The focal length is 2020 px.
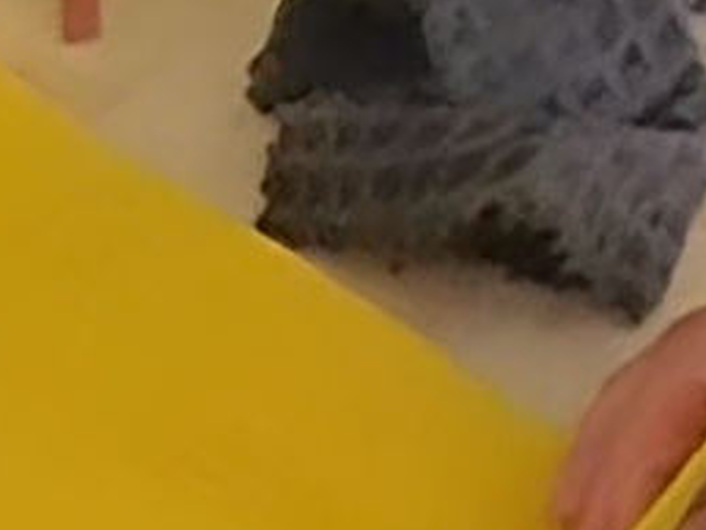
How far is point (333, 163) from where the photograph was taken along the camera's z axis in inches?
19.12

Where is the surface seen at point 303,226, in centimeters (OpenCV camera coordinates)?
(-1.2, -0.9, 49.7)

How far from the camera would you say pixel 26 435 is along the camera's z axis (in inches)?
16.53

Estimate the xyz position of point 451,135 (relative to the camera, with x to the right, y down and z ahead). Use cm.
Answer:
(2.3, -3.0, 46.3)

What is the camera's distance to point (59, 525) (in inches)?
16.06

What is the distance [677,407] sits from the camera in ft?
1.209

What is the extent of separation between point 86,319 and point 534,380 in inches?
4.34

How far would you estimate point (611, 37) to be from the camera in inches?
19.24

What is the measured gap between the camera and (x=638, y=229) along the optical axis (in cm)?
47.4

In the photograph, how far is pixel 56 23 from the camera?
560mm

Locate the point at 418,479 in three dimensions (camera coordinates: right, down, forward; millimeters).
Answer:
(13, 43, 408)

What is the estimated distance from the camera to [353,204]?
0.479 meters

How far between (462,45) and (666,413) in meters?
0.145

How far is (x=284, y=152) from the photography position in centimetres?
50.4
